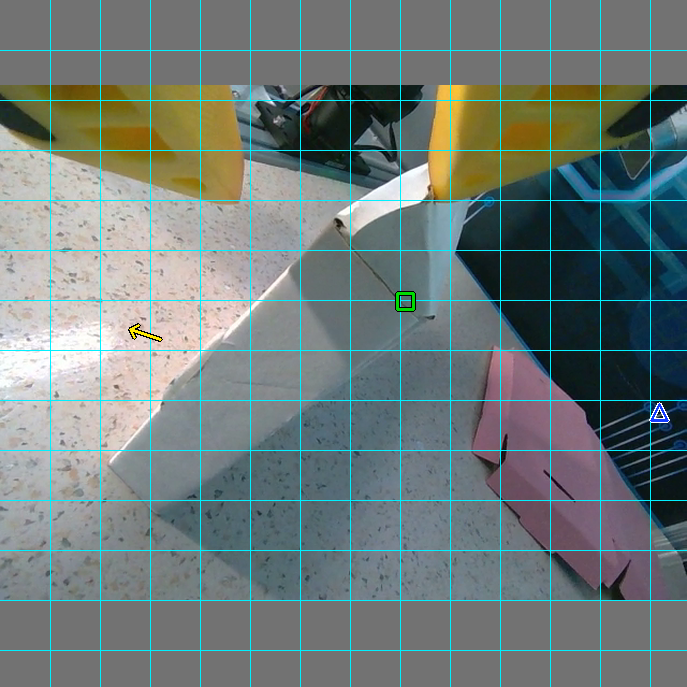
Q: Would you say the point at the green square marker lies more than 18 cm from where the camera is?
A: No
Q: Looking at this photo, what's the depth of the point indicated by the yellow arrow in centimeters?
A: Depth: 19.2 cm.
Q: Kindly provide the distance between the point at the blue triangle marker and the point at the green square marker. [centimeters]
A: Estimated: 76.3 cm.
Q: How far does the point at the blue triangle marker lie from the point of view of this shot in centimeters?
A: Roughly 66.7 cm.
